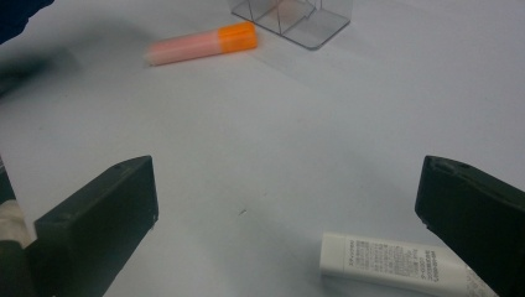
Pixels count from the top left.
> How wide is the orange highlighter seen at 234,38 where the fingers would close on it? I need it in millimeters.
It's about 23 millimeters across.
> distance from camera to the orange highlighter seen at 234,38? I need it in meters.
Looks like 0.258 meters.
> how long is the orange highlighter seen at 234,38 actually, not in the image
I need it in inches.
Estimated 4.4 inches.
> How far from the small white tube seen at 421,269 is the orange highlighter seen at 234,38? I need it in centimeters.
About 23.2 centimeters.
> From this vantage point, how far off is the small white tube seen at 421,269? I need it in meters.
Approximately 0.122 meters.
